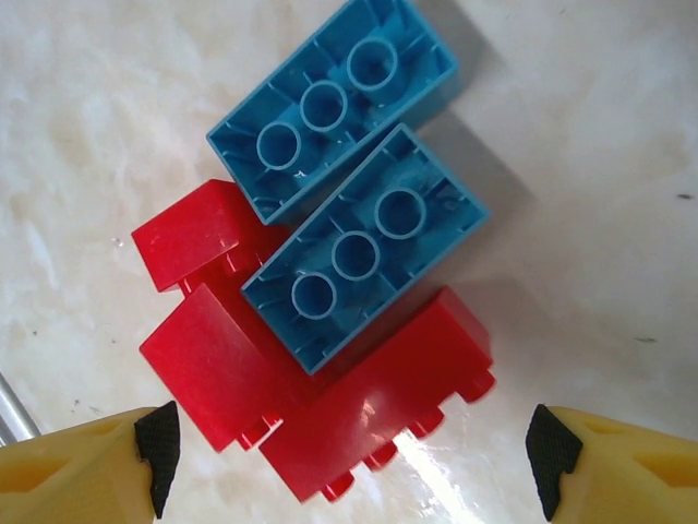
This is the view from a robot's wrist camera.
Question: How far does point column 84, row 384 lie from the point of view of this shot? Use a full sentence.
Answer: Point column 84, row 384 is at a depth of 0.172 metres.

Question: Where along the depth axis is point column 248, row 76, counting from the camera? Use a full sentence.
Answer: In camera coordinates, point column 248, row 76 has a depth of 0.140 metres.

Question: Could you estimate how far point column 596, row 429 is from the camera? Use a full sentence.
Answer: Point column 596, row 429 lies at roughly 0.077 metres from the camera.

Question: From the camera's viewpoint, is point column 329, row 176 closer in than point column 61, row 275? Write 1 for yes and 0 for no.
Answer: 1

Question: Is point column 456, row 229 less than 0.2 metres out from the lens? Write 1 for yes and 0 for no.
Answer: 1

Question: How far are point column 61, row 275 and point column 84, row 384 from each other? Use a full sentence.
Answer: The 3D distance between point column 61, row 275 and point column 84, row 384 comes to 0.045 metres.

